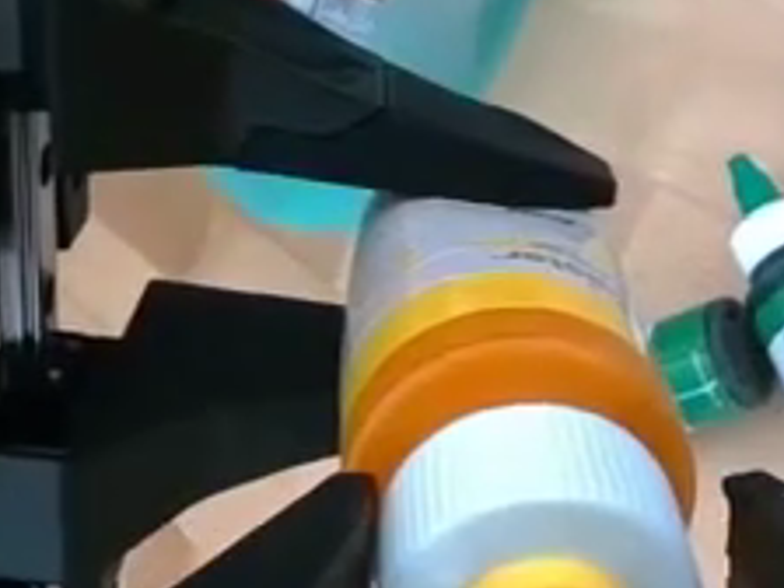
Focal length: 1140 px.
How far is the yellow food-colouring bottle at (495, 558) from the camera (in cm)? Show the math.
True size ≈ 2.7 cm
Edge pixels: (380, 583), (689, 517)
Apparent size = √((689 - 380)² + (583 - 517)²) = 316 px
Depth = focal length × true size / apparent size = 1140 × 2.7 / 316 = 9.7 cm
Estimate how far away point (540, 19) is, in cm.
43.2
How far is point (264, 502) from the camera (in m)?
0.496
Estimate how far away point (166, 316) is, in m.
0.187
